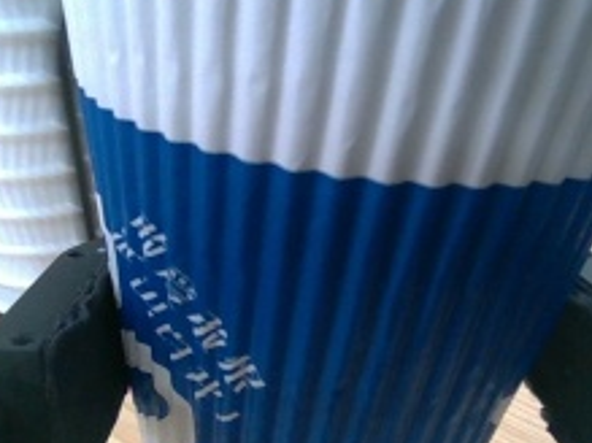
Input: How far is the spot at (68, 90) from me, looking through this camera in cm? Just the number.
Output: 16.5
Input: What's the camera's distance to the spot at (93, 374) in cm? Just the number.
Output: 7.1
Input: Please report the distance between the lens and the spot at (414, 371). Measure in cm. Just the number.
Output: 6.2
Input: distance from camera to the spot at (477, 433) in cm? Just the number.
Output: 7.5
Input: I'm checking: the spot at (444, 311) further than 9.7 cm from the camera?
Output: no
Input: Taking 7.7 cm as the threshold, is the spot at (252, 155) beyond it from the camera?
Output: no
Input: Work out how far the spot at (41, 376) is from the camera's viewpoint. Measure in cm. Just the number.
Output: 6.0
